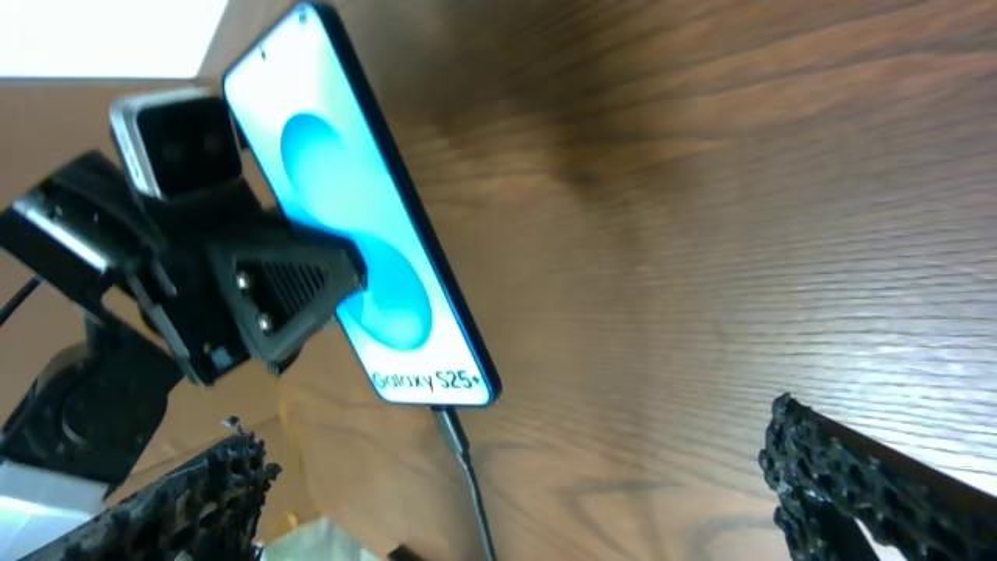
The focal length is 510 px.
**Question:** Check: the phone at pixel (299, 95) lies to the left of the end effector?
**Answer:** yes

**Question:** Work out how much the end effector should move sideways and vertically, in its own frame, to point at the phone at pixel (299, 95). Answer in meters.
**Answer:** 0.069 m to the left, 0.056 m up

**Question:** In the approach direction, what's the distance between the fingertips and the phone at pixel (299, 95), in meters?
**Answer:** roughly 0.116 m

